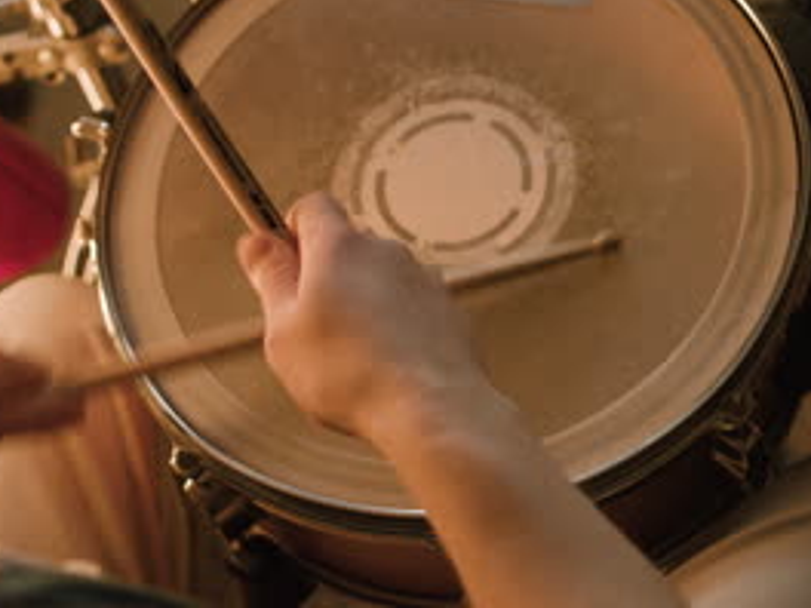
camera-to-wooden drumstick at (253, 323) distance	41 inches
the surface at (751, 253) z distance from camera	43 inches
camera depth of the snare drum at (468, 170)	45 inches
